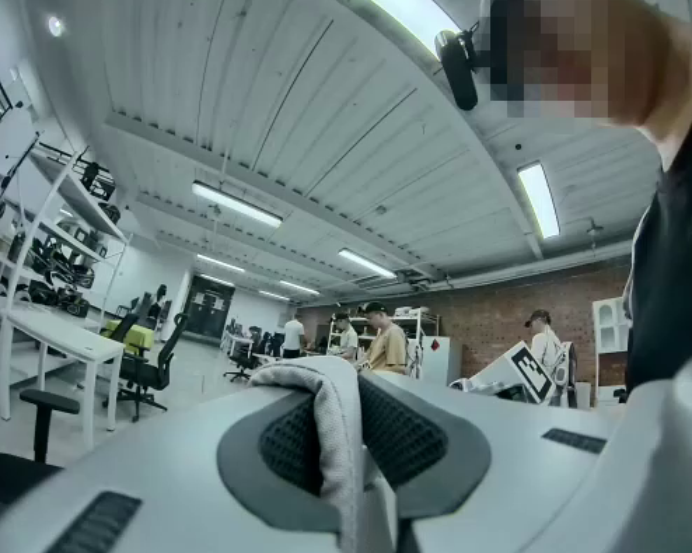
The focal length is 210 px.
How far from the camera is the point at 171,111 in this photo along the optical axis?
1418mm

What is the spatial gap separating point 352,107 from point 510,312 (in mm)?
3705

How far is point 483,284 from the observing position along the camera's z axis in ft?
11.451

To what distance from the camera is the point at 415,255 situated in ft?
12.175

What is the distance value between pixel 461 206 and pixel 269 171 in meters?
2.322

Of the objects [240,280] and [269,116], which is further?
[240,280]

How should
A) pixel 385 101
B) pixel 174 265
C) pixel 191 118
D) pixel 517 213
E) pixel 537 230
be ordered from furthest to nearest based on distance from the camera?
pixel 174 265
pixel 537 230
pixel 517 213
pixel 191 118
pixel 385 101

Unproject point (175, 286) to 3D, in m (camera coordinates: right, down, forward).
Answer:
(-4.125, 0.281, 4.355)

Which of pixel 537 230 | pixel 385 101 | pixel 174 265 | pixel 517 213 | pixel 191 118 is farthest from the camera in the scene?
pixel 174 265

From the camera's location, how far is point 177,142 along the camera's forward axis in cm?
174.1

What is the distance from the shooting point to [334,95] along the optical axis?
1.322 meters

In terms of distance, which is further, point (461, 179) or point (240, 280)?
point (240, 280)

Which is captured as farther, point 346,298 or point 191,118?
point 346,298

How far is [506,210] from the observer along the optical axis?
2135 millimetres

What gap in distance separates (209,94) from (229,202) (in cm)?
123.5

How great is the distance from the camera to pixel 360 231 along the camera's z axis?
3.093 m

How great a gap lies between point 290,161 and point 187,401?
3.379 m

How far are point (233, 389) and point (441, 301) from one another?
4.300 meters

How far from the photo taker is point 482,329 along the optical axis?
130.61 inches

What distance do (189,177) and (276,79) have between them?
2086 millimetres

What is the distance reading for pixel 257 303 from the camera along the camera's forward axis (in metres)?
5.059

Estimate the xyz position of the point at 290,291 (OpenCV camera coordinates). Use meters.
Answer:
(-1.429, 0.406, 5.392)

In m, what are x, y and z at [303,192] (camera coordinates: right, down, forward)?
(-0.547, -1.074, 2.560)
